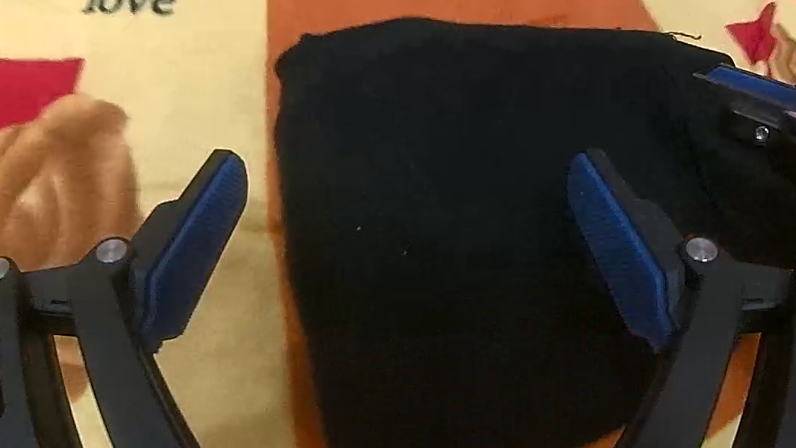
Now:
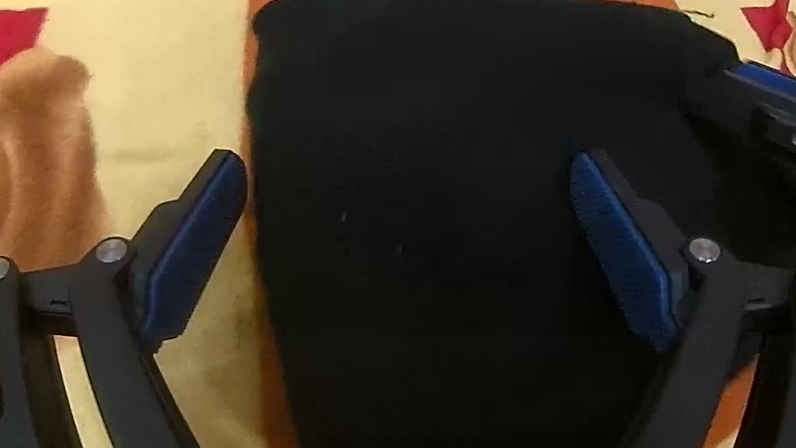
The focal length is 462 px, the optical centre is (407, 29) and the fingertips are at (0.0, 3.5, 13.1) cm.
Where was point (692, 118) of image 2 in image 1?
[683, 129]
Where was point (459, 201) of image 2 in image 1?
[457, 213]
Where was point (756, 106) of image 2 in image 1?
[723, 104]
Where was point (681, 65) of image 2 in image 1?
[668, 84]
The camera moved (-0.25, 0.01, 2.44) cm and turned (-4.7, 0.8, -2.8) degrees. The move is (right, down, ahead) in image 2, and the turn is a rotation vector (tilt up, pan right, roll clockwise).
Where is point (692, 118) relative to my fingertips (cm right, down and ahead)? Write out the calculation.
Match in image 1: (683, 129)
Lens distortion: too large to triangulate
Depth by eye ≈ 13.6 cm
Right of the camera ≈ 9.9 cm
Down from the camera ≈ 3.1 cm
Offset = (right, down, depth) − fingertips = (9.9, 3.1, 13.6) − (0.0, 3.5, 13.1) = (9.9, -0.4, 0.5) cm
Would the fingertips close on that exact spot? no
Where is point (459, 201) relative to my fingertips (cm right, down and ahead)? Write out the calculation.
Match in image 1: (457, 213)
Lens distortion: too large to triangulate
Depth by eye ≈ 10.9 cm
Right of the camera ≈ 1.3 cm
Down from the camera ≈ 4.3 cm
Offset = (right, down, depth) − fingertips = (1.3, 4.3, 10.9) − (0.0, 3.5, 13.1) = (1.3, 0.8, -2.2) cm
Would the fingertips close on that exact spot? yes
